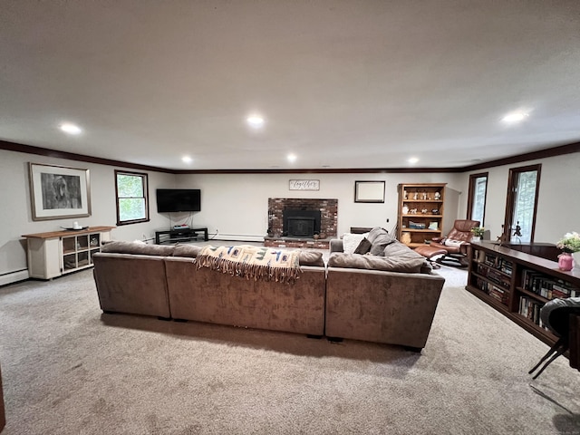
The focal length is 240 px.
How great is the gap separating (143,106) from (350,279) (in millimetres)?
2555

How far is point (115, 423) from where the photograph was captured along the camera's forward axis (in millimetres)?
1521

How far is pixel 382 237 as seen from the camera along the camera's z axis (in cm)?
364

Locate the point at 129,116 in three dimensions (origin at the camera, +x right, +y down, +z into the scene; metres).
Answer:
(-1.70, -1.07, 2.50)

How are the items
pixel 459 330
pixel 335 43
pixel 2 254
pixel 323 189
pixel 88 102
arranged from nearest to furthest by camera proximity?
1. pixel 335 43
2. pixel 88 102
3. pixel 459 330
4. pixel 2 254
5. pixel 323 189

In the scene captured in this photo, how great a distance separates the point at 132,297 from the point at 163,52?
2.61 metres

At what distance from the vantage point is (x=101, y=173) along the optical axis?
542 cm

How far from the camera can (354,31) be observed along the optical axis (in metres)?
1.18

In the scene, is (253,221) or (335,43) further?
(253,221)

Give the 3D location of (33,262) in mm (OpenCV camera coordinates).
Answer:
(-4396, 768, 4051)

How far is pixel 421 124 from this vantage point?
267cm

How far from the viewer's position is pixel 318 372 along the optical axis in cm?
199

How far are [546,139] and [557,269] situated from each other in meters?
1.96

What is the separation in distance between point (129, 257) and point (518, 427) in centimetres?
362

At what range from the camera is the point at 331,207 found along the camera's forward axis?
7039 millimetres

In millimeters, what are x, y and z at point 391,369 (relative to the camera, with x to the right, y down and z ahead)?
(870, 1307, 2039)

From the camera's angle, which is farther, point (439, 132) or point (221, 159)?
point (221, 159)

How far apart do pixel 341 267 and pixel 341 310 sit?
1.37 ft

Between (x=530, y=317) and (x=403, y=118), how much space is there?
2.70m

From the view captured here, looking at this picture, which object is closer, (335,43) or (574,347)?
(335,43)

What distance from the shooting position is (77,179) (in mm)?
4871

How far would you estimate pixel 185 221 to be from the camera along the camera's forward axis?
25.9ft

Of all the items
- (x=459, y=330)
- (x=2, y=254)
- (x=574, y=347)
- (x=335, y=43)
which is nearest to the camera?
(x=335, y=43)
